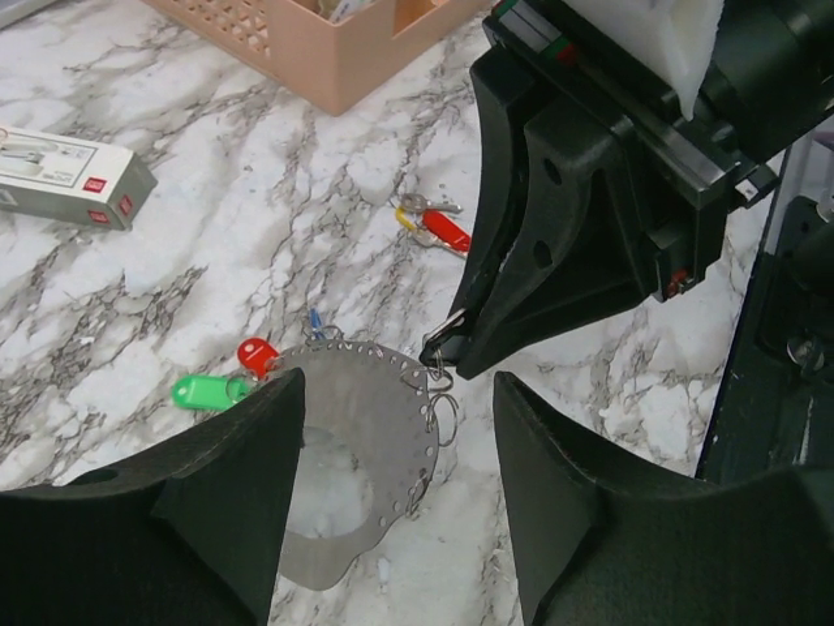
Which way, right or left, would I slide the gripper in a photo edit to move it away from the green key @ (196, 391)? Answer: right
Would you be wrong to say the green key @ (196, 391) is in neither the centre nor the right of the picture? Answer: no
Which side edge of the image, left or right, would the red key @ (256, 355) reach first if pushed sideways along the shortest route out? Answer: left
